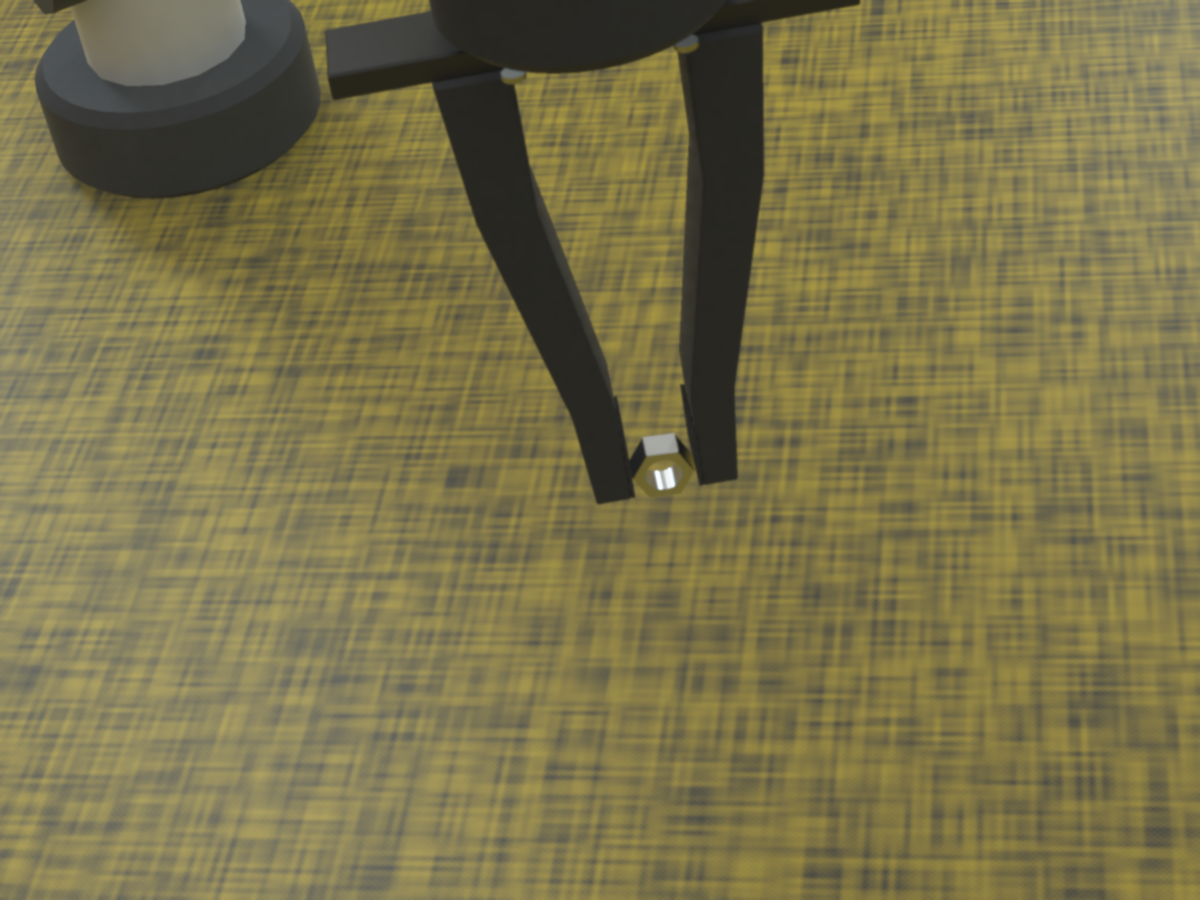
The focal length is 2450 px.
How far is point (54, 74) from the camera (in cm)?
83.8
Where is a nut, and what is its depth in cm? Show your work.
Location: (659, 452)
Endpoints: (631, 469), (692, 461)
Size in pixels = √((692 - 631)² + (469 - 461)²) = 62 px
Actual size ≈ 1.4 cm
Distance from the camera = focal length · actual size / size in pixels = 2450 · 1.4 / 62 = 55.3 cm
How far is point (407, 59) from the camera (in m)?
0.487
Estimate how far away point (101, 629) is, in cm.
67.6
